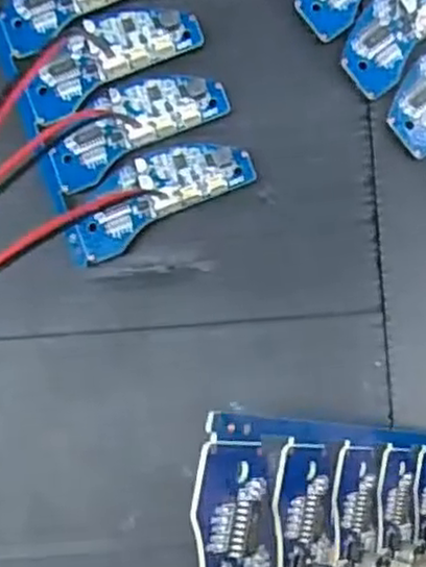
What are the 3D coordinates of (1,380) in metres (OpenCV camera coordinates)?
(-0.075, 0.035, 0.265)

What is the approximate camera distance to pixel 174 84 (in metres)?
0.264

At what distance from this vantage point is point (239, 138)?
26.1cm

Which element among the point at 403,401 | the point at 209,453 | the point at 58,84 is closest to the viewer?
the point at 209,453

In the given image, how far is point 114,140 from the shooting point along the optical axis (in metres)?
0.263

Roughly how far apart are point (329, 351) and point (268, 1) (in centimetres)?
12.5

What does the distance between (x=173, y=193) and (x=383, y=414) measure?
0.105 meters

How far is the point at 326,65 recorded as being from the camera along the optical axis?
261 mm

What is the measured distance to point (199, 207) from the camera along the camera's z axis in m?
0.261

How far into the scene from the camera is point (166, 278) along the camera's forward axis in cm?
26.1

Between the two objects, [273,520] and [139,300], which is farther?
[139,300]

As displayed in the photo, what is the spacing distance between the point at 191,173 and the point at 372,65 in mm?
73

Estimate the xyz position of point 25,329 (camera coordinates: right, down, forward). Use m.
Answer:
(-0.066, 0.017, 0.264)

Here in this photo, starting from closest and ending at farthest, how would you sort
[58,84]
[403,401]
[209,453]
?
1. [209,453]
2. [403,401]
3. [58,84]

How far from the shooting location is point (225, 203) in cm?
26.1

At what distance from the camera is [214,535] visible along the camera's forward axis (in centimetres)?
11.6

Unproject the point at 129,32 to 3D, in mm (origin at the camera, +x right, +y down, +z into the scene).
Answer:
(-29, -88, 268)

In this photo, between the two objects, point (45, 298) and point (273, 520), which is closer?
point (273, 520)

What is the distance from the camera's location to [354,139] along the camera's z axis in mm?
258

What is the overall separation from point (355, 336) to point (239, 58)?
10.6 centimetres

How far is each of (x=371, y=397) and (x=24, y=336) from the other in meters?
0.124

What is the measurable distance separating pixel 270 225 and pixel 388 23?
3.17 inches

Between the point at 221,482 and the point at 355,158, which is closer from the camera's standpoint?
the point at 221,482
